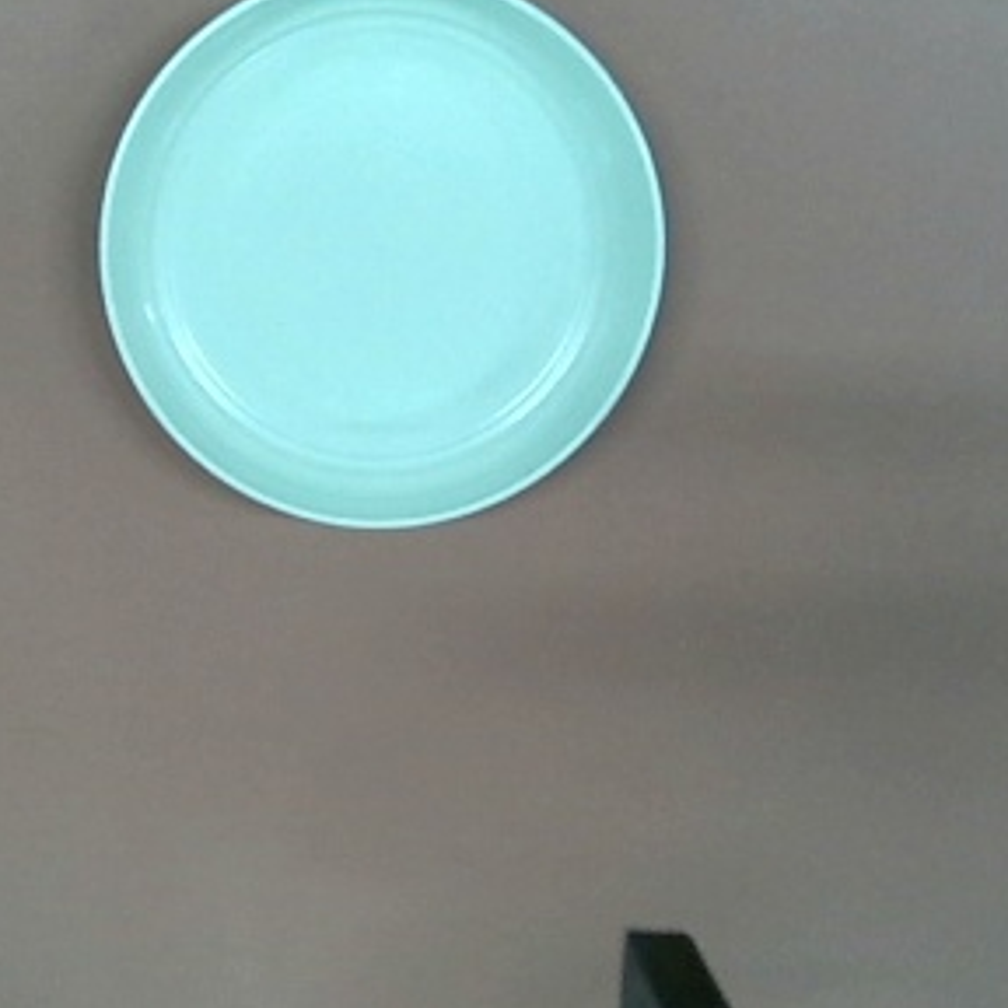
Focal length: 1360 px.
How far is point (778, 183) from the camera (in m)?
0.489
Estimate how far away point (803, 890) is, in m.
0.568
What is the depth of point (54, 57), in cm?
48.1
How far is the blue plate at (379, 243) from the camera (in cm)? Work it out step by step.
Actual size ≈ 19.7 cm
Edges: (103, 246), (663, 246)
Size in the image = 663 - 103 = 560 px
Distance from the camera = focal length × actual size / size in the image = 1360 × 19.7 / 560 = 47.8 cm
